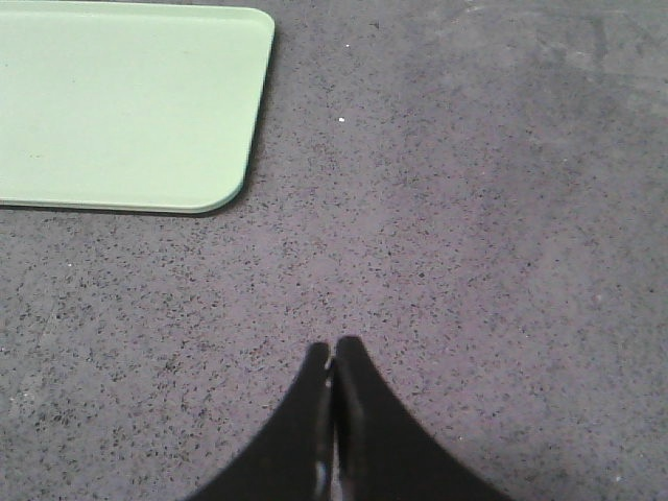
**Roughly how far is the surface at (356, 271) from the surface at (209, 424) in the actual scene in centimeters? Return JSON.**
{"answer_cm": 13.0}

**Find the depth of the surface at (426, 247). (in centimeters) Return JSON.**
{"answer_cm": 35.5}

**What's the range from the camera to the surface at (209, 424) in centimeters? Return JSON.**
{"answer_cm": 28.3}

